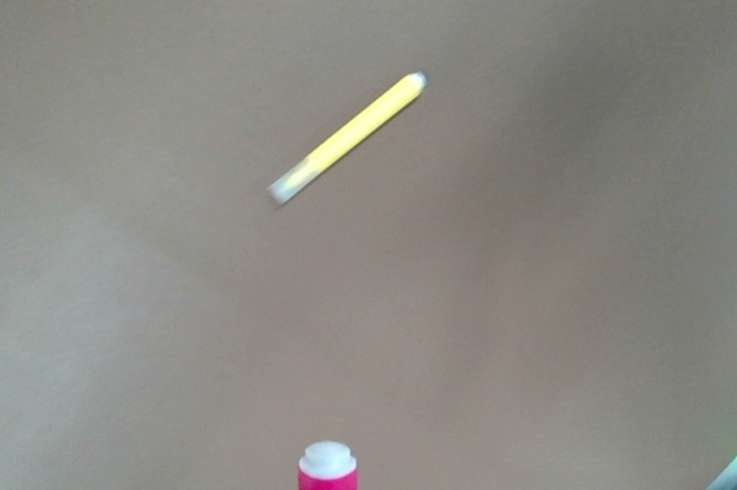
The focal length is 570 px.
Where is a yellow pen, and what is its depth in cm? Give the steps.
Pixel: (380, 112)
Edges: (273, 197), (423, 77)
Span in the image = √((423 − 273)² + (197 − 77)²) = 192 px
Actual span ≈ 13.7 cm
Depth = focal length × actual span / span in the image = 570 × 13.7 / 192 = 40.7 cm
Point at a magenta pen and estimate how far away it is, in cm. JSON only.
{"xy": [328, 476], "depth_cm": 14.3}
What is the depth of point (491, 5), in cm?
40.1
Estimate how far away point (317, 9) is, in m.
0.388
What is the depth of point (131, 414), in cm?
45.3
